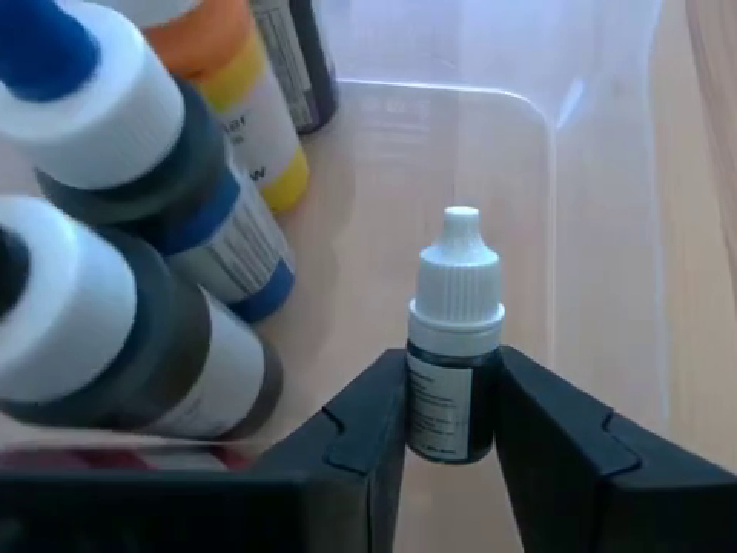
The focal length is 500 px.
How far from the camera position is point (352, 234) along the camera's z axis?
17.6 cm

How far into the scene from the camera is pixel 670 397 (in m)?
0.153

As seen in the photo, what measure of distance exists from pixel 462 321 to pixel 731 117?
17.4 centimetres

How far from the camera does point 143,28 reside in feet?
0.315

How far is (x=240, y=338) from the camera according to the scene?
4.83 inches

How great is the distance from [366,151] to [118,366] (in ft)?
0.428

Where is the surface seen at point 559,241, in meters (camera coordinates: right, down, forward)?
(0.067, -0.012, 0.172)

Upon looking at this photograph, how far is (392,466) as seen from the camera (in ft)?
0.262

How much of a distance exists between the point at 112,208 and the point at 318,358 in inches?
3.36

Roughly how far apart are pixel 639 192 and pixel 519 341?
0.073 metres

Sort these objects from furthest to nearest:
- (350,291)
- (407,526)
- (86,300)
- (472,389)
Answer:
1. (350,291)
2. (407,526)
3. (472,389)
4. (86,300)

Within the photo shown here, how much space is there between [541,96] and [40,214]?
17.8cm

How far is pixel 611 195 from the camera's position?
0.177 metres

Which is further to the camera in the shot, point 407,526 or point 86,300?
point 407,526

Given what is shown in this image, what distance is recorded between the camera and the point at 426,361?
0.297 ft

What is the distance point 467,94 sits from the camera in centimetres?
19.5

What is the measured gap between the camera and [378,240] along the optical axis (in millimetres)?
175

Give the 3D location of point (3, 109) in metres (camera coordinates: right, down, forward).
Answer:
(-0.055, -0.025, 0.077)

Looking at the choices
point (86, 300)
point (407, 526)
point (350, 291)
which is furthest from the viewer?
point (350, 291)

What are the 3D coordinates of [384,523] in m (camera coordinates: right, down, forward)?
(0.002, 0.037, 0.074)

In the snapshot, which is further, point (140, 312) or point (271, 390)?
point (271, 390)

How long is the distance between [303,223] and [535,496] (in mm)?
125
